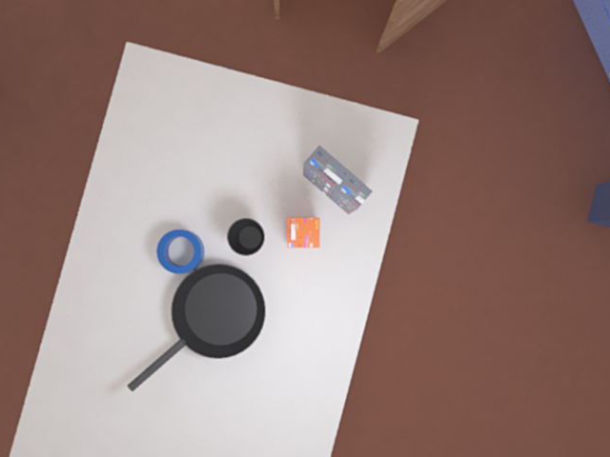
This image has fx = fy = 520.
Estimate the distance that separates the cup near (246, 236) and pixel (277, 45).
[a] 0.6m
[b] 0.3m
[c] 0.2m
[d] 1.0m
[d] 1.0m
What's the range from the camera to the box near (303, 232)?
[a] 0.6m
[b] 2.4m
[c] 1.2m
[c] 1.2m
Work out how far the pan near (213, 315) is from the camera's viewpoint.
[a] 1.4m
[b] 11.0m
[c] 5.5m
[d] 2.7m
[a] 1.4m
So how far is the pan near (213, 315) from the box near (303, 232)?
[a] 0.4m
[b] 0.7m
[a] 0.4m
Quick one: depth of the cup near (246, 236)?
[a] 1.4m
[b] 2.3m
[c] 0.8m
[a] 1.4m
Find the depth of pixel (437, 107).
[a] 3.3m
[b] 1.2m
[c] 2.0m
[c] 2.0m
